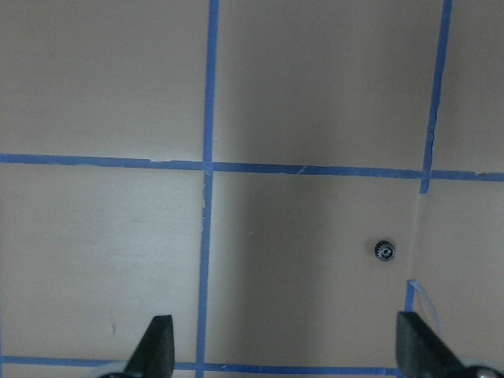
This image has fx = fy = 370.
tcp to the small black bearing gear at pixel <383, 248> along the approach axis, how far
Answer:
Roughly 25.2 cm
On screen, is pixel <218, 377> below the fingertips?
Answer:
Yes
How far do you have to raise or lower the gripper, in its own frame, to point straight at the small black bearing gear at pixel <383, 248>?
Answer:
Down: 3.7 cm
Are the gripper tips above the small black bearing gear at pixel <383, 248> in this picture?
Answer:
No
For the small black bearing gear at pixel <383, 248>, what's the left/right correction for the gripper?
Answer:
Right: 13.3 cm
